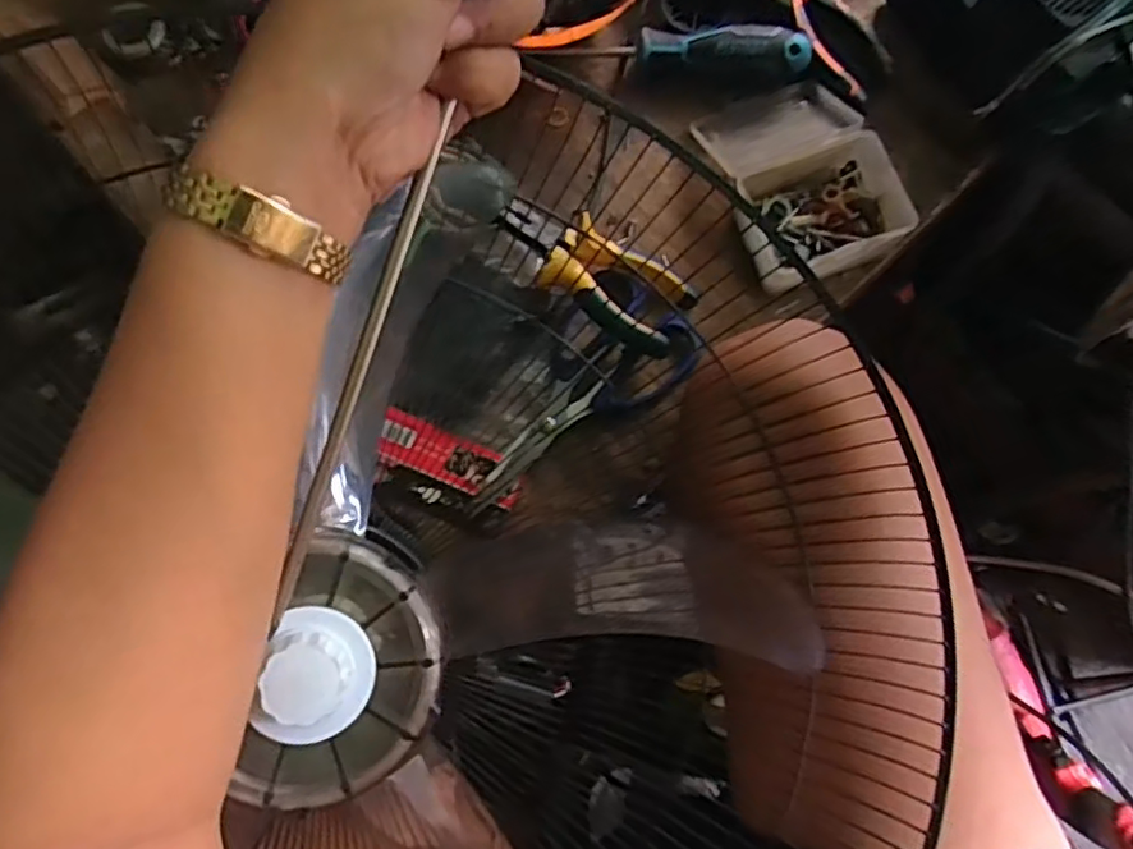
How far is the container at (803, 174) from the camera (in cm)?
48.5
